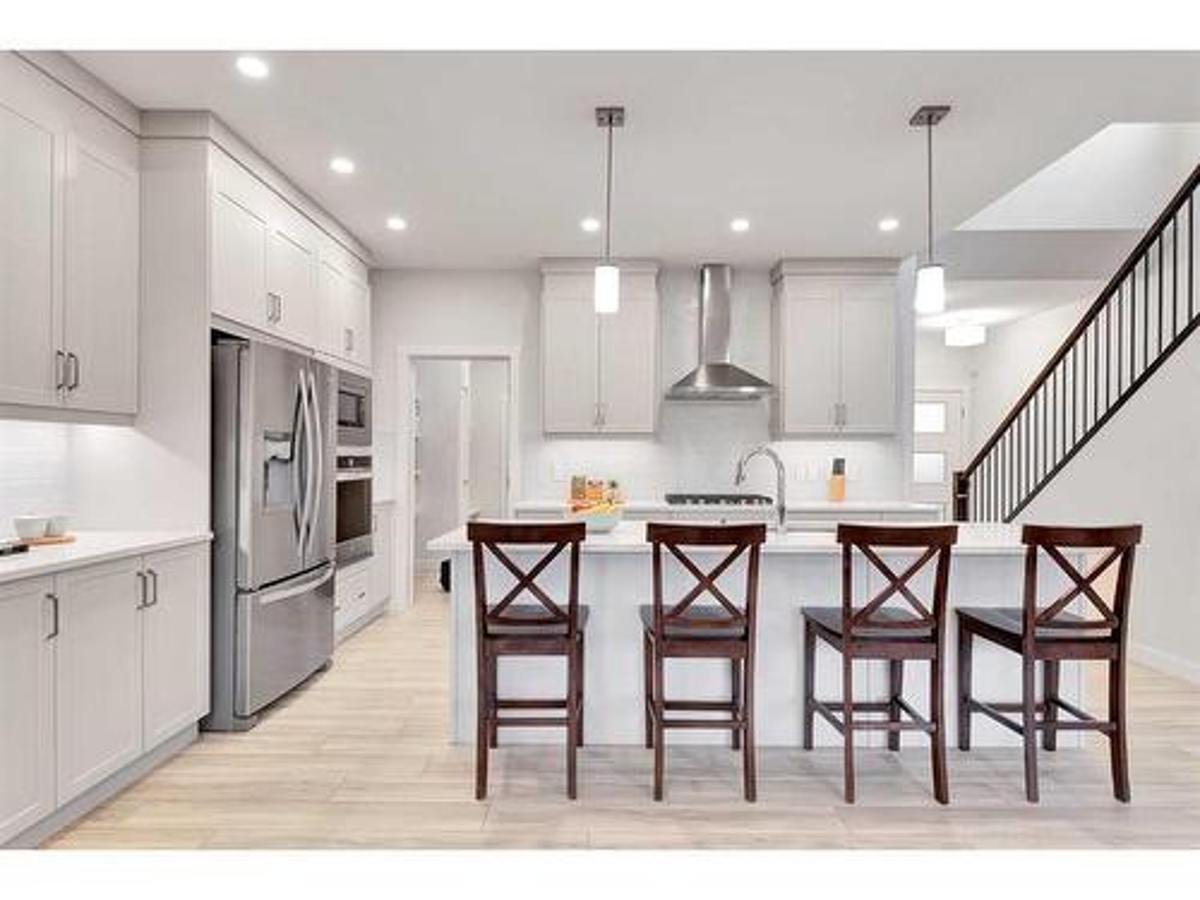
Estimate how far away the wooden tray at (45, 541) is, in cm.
281.9
